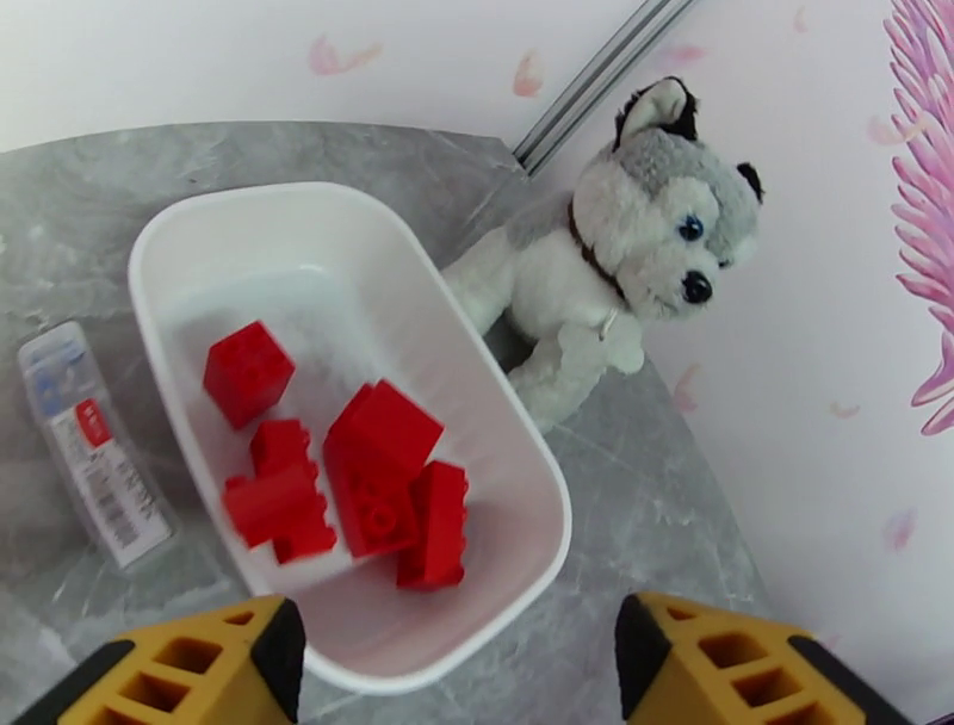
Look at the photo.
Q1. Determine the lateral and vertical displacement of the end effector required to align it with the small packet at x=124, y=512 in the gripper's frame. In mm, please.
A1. left: 149 millimeters; down: 48 millimeters

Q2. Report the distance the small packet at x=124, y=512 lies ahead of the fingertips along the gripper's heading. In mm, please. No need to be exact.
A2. about 68 millimeters

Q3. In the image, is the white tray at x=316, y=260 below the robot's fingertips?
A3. no

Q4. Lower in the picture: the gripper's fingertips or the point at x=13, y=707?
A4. the point at x=13, y=707

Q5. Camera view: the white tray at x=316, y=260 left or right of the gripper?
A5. left

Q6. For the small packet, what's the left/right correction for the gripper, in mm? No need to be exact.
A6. left: 149 millimeters

